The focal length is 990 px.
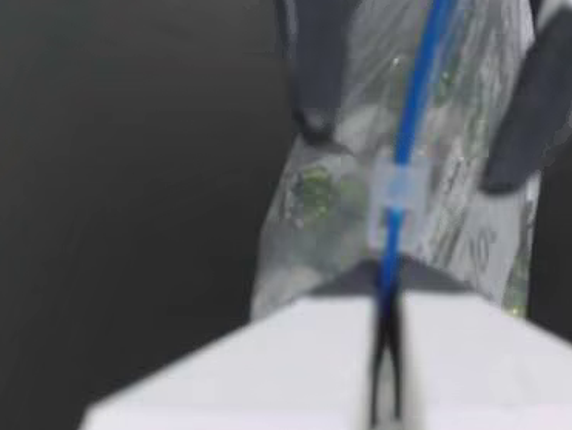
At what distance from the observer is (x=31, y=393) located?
29.2 cm

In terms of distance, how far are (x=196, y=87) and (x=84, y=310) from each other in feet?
0.340

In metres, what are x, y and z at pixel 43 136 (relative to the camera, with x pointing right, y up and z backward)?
(-0.085, 0.028, -0.356)

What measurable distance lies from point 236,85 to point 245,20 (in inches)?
1.45

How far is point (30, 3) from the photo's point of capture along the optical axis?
15.78 inches

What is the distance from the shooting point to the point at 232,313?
31.0cm

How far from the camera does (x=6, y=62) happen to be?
1.244ft

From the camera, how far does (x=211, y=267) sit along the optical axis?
32.1cm

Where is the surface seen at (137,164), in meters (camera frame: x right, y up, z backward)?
(-0.051, 0.018, -0.349)

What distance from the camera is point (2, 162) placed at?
13.69 inches

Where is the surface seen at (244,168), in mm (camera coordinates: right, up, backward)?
(-14, 16, -348)

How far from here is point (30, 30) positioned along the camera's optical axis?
1.281 ft

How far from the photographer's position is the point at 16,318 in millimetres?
308

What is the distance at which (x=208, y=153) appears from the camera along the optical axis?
352 mm

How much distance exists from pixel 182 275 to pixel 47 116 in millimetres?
87

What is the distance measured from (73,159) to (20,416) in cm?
9.9

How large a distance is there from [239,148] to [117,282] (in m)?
0.069

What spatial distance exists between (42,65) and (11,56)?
1.3 cm
